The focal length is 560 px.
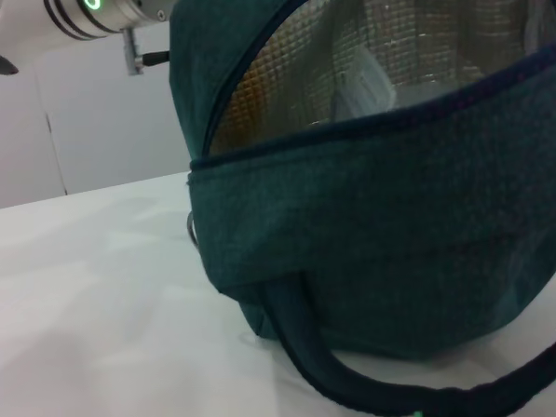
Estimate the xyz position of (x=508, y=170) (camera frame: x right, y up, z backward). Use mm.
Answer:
(88, 14, -218)

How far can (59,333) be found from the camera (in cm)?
39.8

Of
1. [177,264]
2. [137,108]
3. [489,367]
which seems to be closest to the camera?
[489,367]

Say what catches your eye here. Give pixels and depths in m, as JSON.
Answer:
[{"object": "bag handle", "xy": [346, 386], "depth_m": 0.258}]

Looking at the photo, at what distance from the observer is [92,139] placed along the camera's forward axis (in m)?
1.308

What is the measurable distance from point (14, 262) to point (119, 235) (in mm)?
98

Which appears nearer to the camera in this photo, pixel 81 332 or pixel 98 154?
pixel 81 332

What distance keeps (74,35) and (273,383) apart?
11.16 inches

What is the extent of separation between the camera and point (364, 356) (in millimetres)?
332

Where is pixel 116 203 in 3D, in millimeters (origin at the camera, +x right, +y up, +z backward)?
(-191, 6, -671)

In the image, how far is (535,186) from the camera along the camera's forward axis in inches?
8.75

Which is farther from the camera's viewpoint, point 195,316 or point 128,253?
point 128,253

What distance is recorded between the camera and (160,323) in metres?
0.400

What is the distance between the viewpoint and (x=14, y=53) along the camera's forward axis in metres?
0.448

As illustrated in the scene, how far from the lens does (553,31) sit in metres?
0.283

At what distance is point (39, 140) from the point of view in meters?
1.273

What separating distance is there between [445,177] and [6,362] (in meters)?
0.304

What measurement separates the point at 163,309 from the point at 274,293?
0.186 metres
